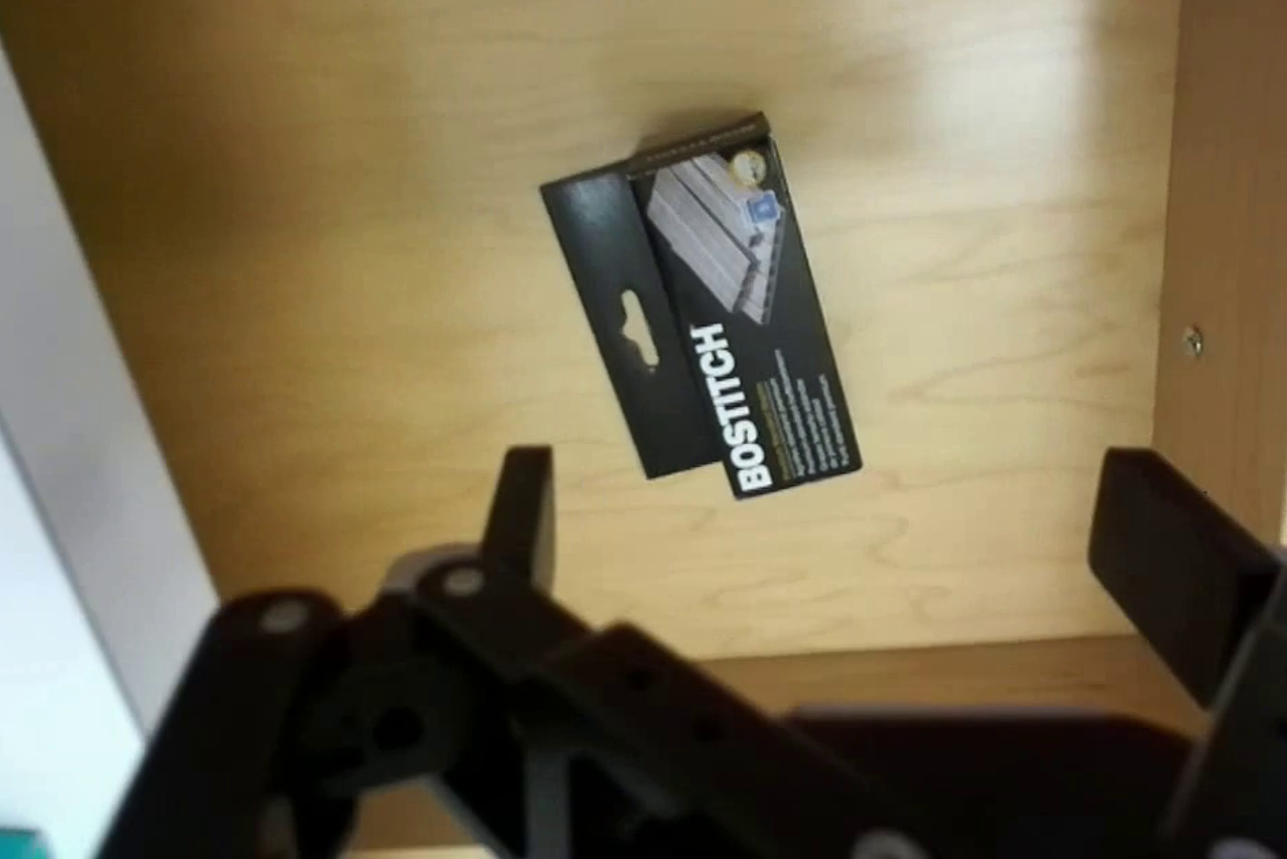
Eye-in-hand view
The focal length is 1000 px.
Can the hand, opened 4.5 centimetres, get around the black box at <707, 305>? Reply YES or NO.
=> NO
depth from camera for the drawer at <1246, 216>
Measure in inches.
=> 9.9 inches
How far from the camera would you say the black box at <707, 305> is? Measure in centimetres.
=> 30.5 centimetres
